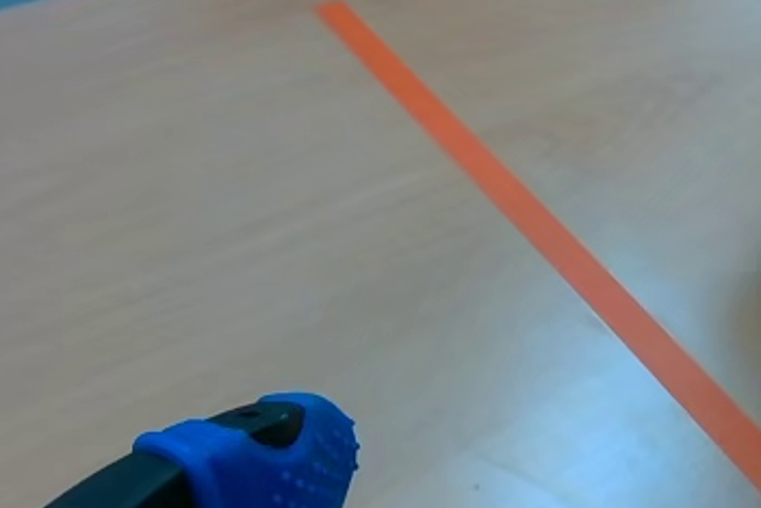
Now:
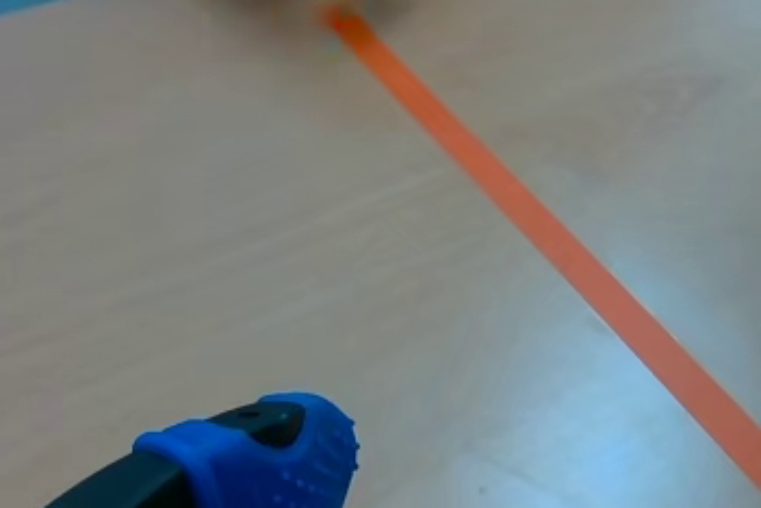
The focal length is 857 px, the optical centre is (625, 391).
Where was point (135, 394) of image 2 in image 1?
[130, 390]
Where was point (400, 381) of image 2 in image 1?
[395, 378]
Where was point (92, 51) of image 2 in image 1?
[87, 47]
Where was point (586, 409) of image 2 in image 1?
[582, 406]
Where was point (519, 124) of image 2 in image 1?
[515, 122]
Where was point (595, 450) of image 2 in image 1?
[591, 447]
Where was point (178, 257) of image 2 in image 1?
[174, 254]
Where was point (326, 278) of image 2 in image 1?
[322, 276]
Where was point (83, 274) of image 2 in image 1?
[78, 271]
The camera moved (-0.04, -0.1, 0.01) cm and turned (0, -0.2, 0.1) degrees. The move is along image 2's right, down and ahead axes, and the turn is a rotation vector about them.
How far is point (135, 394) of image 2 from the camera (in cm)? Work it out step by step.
In image 1: (130, 390)
Lens distortion: small
With the camera's turn undone = (130, 390) rotated by (0, 0.2, -0.1) degrees = (134, 391)
Parallax in y = 391 - 394 = -3 px, too small to triangulate
Estimated depth ≈ 35.2 cm
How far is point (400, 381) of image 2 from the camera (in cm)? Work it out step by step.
In image 1: (395, 378)
Lens distortion: small
With the camera's turn undone = (395, 378) rotated by (0, 0.2, -0.1) degrees = (398, 378)
Parallax in y = 378 - 381 = -3 px, too small to triangulate
Estimated depth ≈ 36.1 cm
